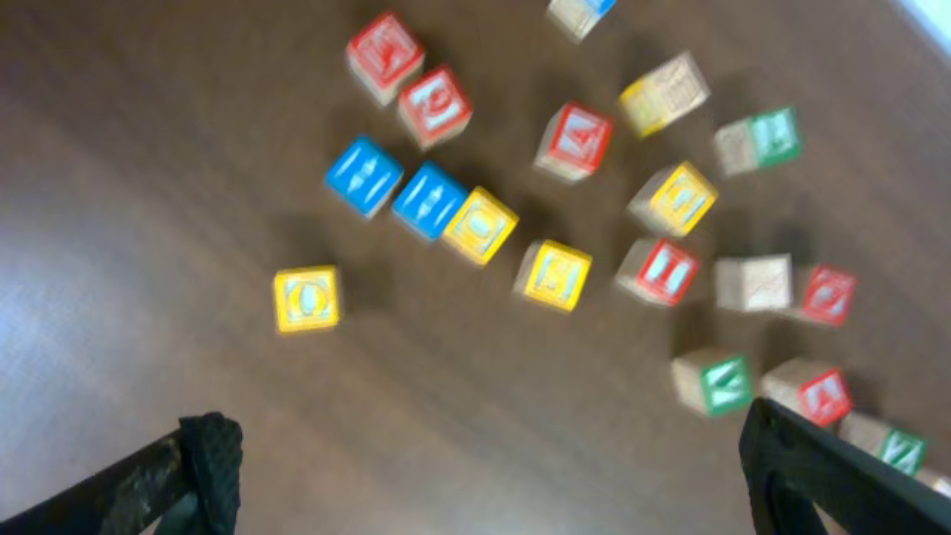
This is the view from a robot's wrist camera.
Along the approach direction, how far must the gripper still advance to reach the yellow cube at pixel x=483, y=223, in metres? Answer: Around 0.183 metres
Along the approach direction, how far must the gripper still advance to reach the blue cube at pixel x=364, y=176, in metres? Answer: Around 0.185 metres
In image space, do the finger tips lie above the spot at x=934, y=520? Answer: Yes
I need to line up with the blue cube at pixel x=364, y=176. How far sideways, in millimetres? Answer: Left 59 millimetres
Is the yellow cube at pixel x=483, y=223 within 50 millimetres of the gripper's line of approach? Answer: Yes
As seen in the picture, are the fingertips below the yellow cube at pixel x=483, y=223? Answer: Yes
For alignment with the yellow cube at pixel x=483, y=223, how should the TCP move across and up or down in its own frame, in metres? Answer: Right 0.005 metres / down 0.024 metres
